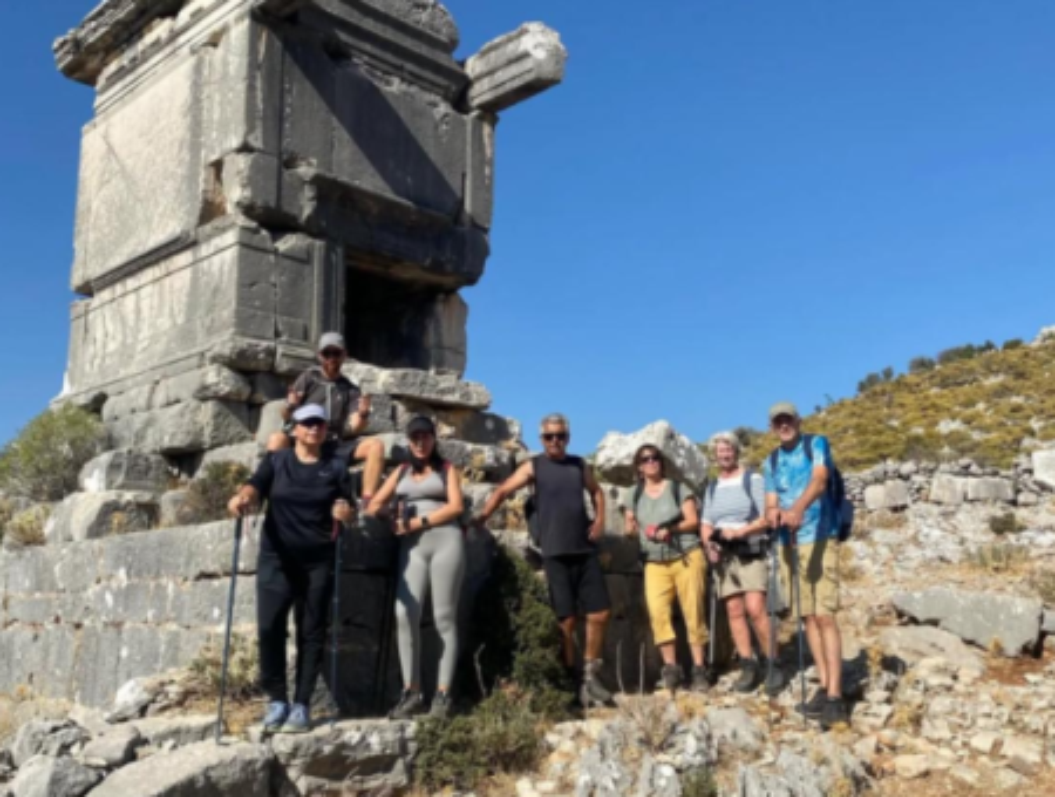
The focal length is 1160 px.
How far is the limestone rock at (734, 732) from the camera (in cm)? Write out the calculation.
Endpoints: (709, 729), (762, 729)
True size ≈ 30.8 cm
Size in the image = 762 - 709 = 53 px
Depth = focal length * true size / size in the image = 1160 * 30.8 / 53 = 674.1 cm
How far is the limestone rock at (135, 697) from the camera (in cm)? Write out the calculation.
Endpoints: (147, 676), (113, 722)
True size ≈ 32.4 cm
Size in the image = sqrt((147 - 113)^2 + (722 - 676)^2) = 57 px
Depth = focal length * true size / size in the image = 1160 * 32.4 / 57 = 659.4 cm
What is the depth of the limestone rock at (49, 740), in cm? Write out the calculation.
Endpoints: (10, 750), (87, 730)
True size ≈ 40.9 cm
Size in the image = sqrt((87 - 10)^2 + (750 - 730)^2) = 80 px
Depth = focal length * true size / size in the image = 1160 * 40.9 / 80 = 593.0 cm
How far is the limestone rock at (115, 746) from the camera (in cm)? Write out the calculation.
Endpoints: (84, 763), (138, 729)
True size ≈ 31.3 cm
Size in the image = sqrt((138 - 84)^2 + (763 - 729)^2) = 64 px
Depth = focal length * true size / size in the image = 1160 * 31.3 / 64 = 567.3 cm
